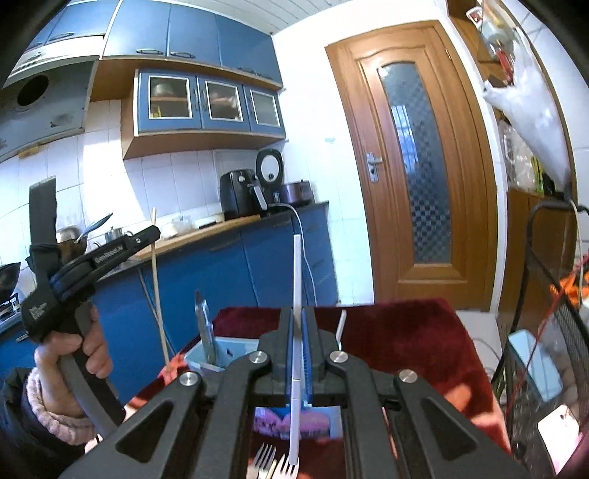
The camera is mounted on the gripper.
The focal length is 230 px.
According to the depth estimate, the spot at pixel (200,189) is 1.31 metres from the camera.
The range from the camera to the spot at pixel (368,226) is 1.38 metres.
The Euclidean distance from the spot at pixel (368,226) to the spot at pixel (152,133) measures 1.33 metres.
